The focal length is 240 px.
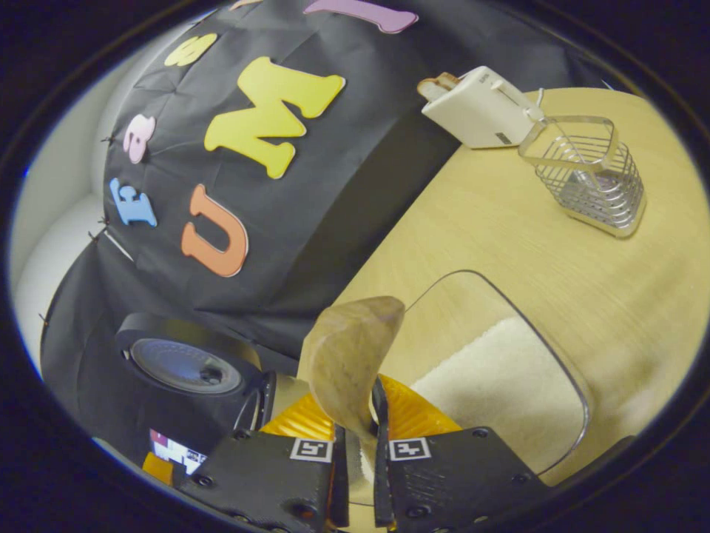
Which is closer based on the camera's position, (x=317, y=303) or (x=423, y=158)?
(x=423, y=158)

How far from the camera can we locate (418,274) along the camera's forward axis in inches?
17.92

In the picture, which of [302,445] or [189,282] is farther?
[189,282]

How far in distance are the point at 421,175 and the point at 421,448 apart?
656 millimetres

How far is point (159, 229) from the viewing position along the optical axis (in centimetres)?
60.4

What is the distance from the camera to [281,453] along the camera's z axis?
5.6 cm

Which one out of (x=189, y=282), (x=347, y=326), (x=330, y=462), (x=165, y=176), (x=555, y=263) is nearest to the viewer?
(x=330, y=462)

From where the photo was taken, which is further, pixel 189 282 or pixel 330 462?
pixel 189 282

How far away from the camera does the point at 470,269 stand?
1.109 ft

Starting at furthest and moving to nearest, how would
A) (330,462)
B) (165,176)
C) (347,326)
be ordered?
(165,176), (347,326), (330,462)

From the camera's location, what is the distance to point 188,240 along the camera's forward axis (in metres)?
0.64

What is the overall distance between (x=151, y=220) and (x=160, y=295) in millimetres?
306

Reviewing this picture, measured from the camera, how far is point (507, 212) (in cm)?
32.0

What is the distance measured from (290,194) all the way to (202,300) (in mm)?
516

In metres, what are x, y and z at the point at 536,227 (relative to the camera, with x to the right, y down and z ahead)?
(0.238, -0.065, 0.256)

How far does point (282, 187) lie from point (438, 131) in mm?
437

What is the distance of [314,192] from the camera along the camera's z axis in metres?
0.60

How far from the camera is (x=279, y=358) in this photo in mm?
867

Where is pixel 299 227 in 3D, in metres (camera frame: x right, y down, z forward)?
(-0.152, -0.124, 0.653)

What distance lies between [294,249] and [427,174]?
43.6cm

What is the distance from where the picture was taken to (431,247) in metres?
0.46

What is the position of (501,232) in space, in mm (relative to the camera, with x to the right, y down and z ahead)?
(215, -62, 312)
